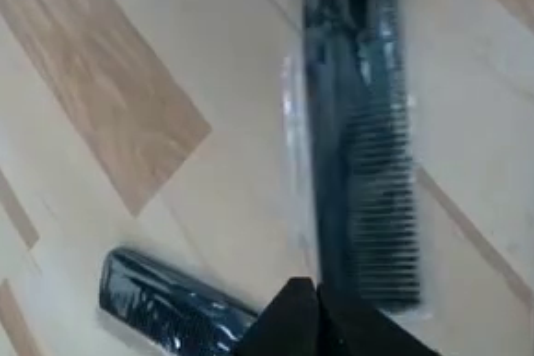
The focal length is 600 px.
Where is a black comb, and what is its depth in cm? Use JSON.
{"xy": [367, 142], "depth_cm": 17.5}
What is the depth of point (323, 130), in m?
0.182
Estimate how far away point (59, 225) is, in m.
0.238
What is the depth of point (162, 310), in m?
0.212
